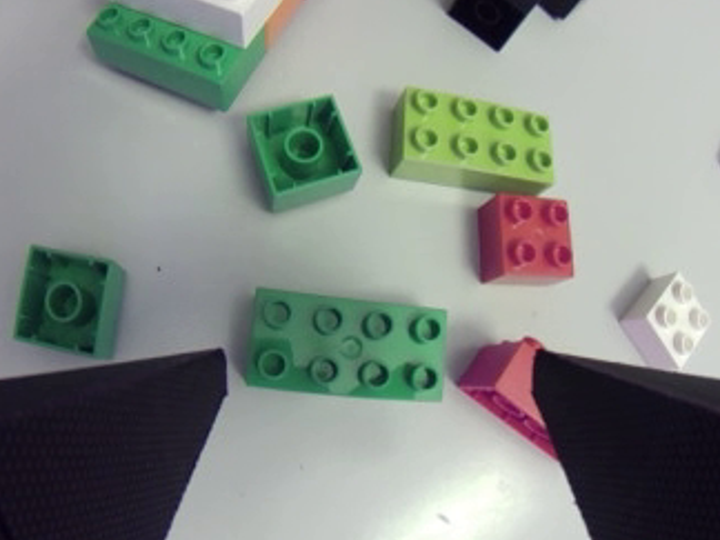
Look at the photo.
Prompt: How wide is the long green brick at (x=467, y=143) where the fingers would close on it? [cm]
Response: Approx. 3.4 centimetres

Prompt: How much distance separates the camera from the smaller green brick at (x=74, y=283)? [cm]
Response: Approx. 13.8 centimetres

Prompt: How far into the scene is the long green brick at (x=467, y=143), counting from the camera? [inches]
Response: Approx. 7.3 inches

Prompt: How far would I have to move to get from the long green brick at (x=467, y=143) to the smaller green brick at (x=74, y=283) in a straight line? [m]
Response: Approx. 0.146 metres

